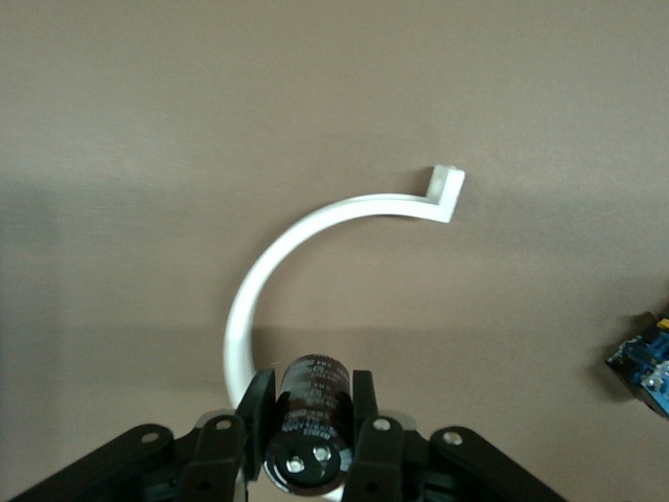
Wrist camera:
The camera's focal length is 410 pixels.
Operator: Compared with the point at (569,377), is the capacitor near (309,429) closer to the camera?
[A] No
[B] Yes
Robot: B
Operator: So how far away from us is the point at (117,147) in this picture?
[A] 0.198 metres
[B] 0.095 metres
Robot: A
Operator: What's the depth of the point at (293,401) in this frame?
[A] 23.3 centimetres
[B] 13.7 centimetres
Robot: B
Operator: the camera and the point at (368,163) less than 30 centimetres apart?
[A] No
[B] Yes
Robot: B
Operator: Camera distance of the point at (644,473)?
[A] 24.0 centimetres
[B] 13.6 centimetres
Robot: A
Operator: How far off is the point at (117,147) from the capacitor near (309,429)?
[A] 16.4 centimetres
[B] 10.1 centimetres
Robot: A
